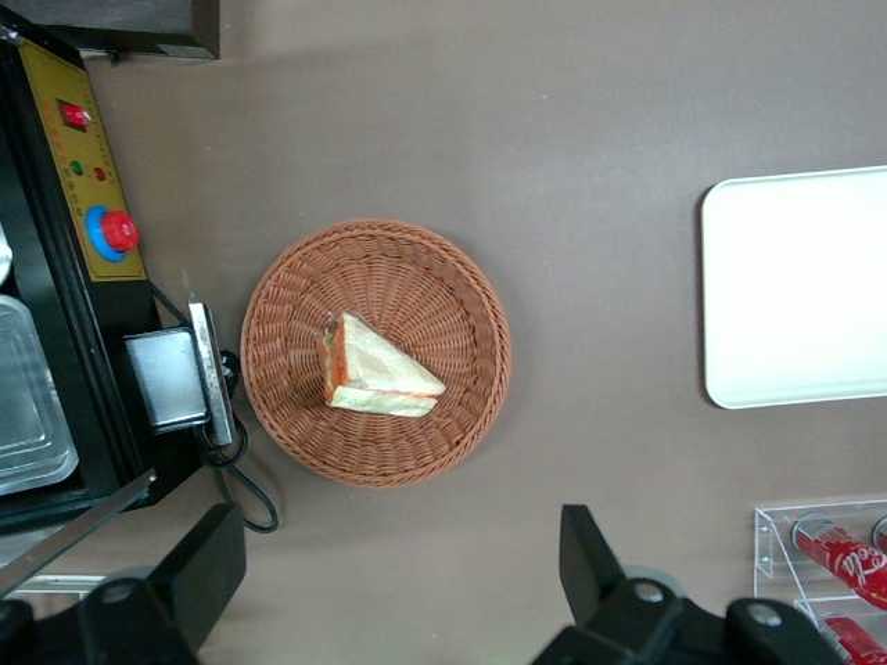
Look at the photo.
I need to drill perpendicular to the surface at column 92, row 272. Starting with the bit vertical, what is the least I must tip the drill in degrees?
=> 90
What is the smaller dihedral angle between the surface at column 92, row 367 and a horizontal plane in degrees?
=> 53
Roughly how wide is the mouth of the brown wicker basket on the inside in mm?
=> 272
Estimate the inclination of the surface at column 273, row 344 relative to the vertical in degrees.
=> 33
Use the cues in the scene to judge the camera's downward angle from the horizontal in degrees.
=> 83
